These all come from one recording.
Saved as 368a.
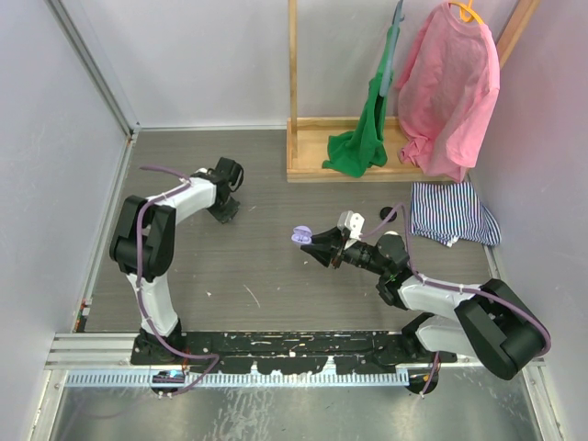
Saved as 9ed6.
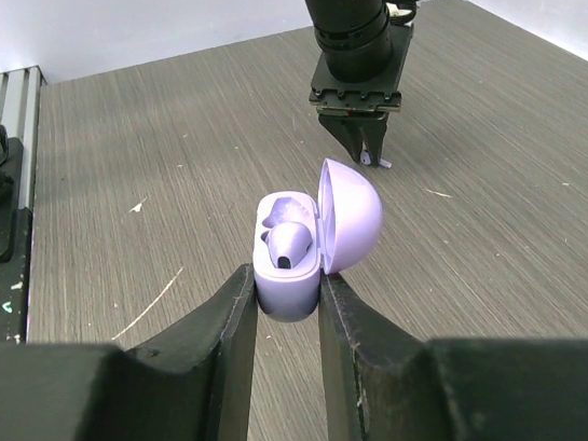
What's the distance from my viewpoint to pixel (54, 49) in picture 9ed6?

0.640 metres

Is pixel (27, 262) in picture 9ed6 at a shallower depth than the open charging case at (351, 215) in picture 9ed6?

no

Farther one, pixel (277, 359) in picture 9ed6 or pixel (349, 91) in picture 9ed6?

pixel (349, 91) in picture 9ed6

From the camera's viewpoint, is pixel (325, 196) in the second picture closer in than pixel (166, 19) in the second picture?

yes

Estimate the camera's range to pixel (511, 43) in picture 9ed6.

0.613 metres

